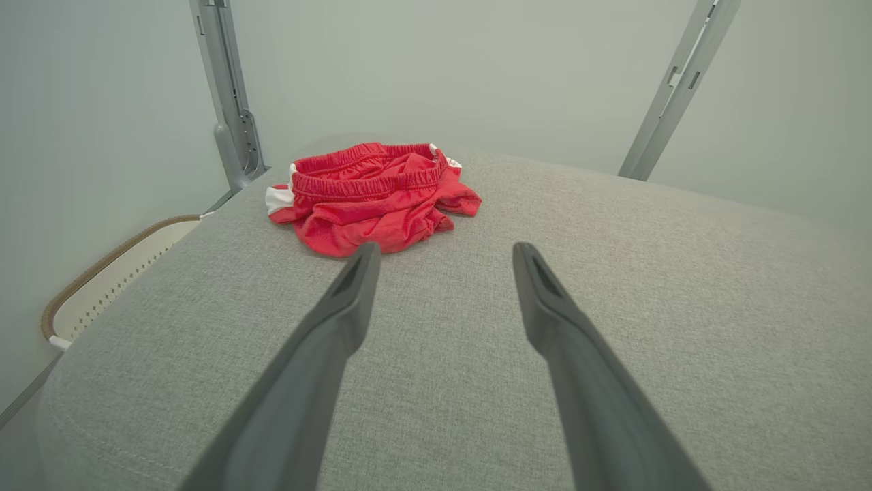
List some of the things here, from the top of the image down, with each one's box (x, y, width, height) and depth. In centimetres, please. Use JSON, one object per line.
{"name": "red shorts", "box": [266, 143, 215, 113], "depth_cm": 30.0}
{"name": "white laundry basket", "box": [41, 215, 164, 136], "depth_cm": 45.8}

